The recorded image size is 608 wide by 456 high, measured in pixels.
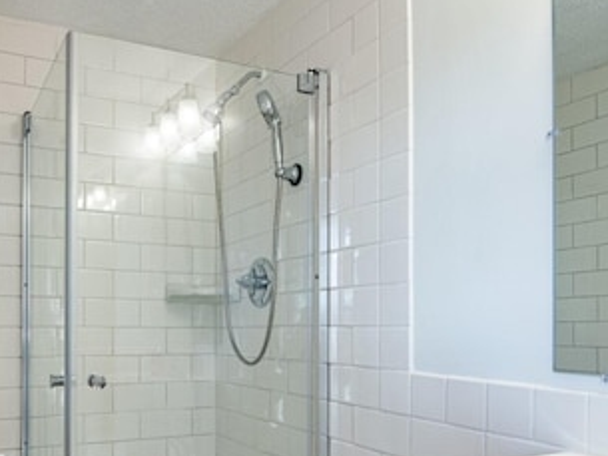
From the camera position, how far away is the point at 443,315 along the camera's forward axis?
4.97ft

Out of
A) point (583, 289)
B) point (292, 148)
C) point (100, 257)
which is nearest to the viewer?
point (583, 289)

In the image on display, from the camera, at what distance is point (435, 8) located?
1.64 metres

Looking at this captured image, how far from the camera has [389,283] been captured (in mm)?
1653

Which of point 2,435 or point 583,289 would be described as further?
point 2,435

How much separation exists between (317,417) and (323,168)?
31.5 inches

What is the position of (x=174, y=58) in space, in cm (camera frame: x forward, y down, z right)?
(188, -53, -42)

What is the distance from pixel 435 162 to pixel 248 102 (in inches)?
27.8

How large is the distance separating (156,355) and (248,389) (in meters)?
0.34

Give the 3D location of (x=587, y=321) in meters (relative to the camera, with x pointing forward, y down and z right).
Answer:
(1.24, 0.20, 0.55)

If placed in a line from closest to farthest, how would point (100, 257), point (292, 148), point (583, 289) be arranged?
point (583, 289)
point (100, 257)
point (292, 148)

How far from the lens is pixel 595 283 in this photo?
4.08 feet

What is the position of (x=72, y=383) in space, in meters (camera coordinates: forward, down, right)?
(1.53, 0.44, -0.66)

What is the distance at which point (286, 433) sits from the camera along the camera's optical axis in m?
1.89

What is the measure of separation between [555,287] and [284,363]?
90 cm

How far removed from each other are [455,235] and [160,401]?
3.50 feet

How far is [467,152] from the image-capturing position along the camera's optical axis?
151 centimetres

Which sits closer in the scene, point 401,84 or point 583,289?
point 583,289

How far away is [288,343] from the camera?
1.91 metres

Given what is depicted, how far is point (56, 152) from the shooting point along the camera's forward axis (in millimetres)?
1737

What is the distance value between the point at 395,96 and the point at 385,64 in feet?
0.36

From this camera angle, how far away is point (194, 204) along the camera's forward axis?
1924mm

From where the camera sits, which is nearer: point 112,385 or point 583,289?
point 583,289
